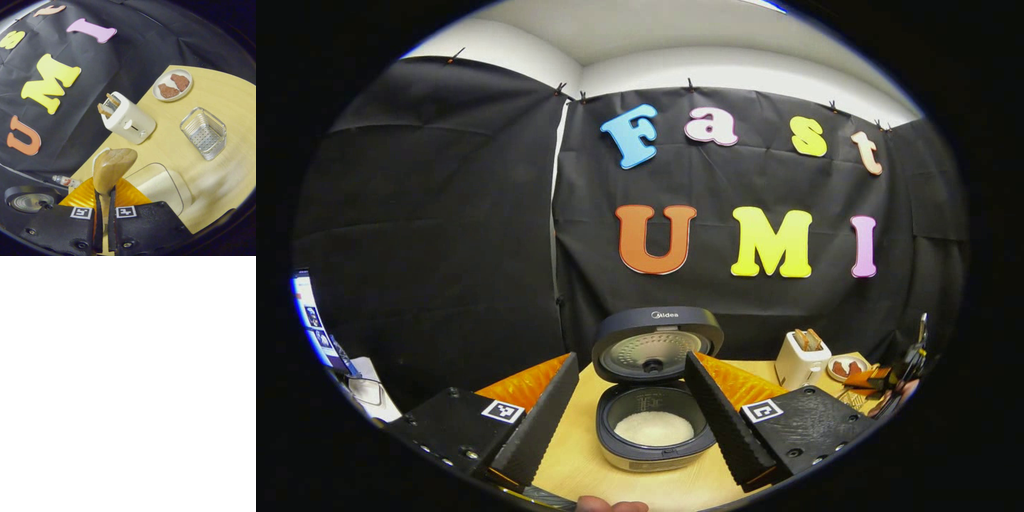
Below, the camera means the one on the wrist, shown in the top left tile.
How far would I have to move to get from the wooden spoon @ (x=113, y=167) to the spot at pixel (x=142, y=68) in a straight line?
70.1 cm.
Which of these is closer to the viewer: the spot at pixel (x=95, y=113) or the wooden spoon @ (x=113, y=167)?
The wooden spoon @ (x=113, y=167).
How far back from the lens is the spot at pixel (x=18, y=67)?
37.2 cm.
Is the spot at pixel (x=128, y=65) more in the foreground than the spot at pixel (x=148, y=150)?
No.
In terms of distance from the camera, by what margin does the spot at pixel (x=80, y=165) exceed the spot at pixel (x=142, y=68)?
17.0 cm.
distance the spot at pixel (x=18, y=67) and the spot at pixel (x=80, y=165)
95.9 cm.
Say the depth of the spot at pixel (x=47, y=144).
64.1 cm.
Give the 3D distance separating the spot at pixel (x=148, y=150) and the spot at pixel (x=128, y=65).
54.4 cm.
